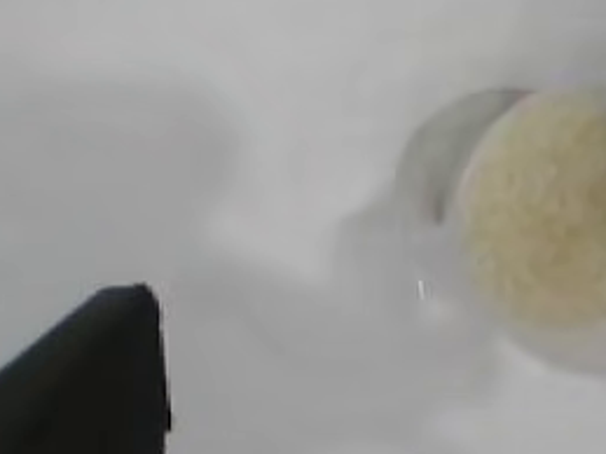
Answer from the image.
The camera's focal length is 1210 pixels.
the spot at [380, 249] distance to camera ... 0.344 m
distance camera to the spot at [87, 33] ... 0.343 m
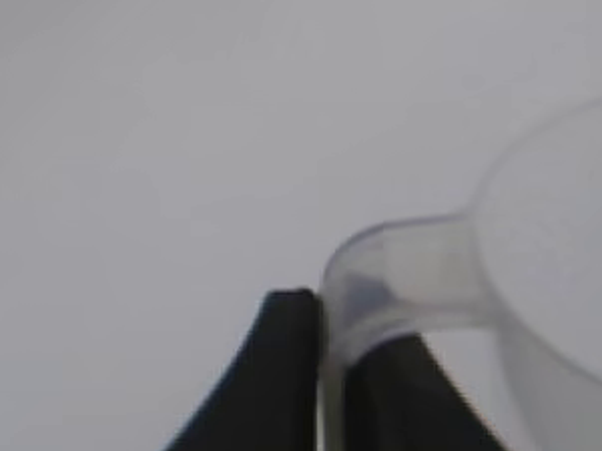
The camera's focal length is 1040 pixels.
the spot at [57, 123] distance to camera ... 0.611 m
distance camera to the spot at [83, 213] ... 0.576 m
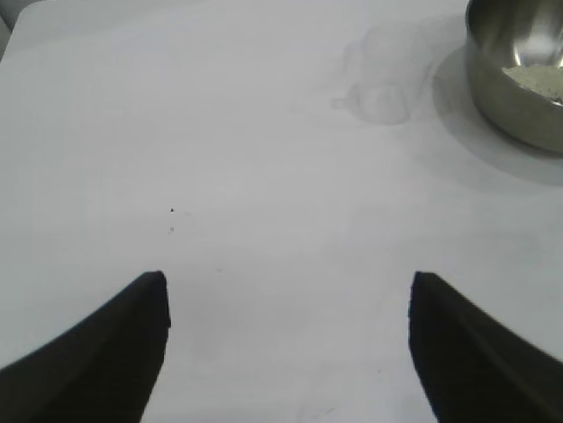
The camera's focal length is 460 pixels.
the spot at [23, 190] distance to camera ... 0.414 m
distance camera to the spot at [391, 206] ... 0.401 m
